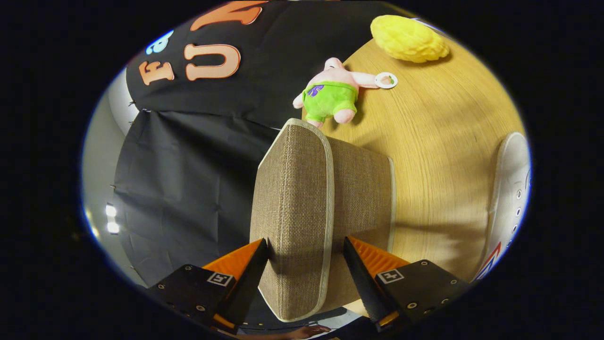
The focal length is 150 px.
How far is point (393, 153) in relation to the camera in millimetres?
234

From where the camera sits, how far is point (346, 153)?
18.2cm

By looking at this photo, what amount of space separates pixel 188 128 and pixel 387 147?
102.8 centimetres

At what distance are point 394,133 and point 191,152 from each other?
944 mm

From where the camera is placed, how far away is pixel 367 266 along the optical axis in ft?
0.292

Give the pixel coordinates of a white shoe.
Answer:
(512,199)

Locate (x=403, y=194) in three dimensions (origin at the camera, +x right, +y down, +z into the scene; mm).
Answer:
(153, 33, 206)

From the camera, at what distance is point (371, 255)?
0.105 m

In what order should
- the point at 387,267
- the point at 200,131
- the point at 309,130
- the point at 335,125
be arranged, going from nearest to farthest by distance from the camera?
1. the point at 387,267
2. the point at 309,130
3. the point at 335,125
4. the point at 200,131

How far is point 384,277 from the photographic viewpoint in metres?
0.064

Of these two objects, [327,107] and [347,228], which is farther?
[327,107]

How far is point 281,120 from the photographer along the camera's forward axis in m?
0.929

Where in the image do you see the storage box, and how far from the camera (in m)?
(360,199), 0.178 m

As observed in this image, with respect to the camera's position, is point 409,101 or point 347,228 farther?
point 409,101

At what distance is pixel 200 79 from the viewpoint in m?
0.488

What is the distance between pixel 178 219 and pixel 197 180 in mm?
296

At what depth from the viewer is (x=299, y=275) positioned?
0.377 feet

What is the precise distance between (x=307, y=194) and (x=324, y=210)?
0.082ft

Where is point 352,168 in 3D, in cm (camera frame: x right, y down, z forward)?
(5.7, -1.1, 18.1)

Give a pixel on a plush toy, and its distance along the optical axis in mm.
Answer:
(331, 97), 280 mm

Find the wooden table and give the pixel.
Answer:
[439, 141]
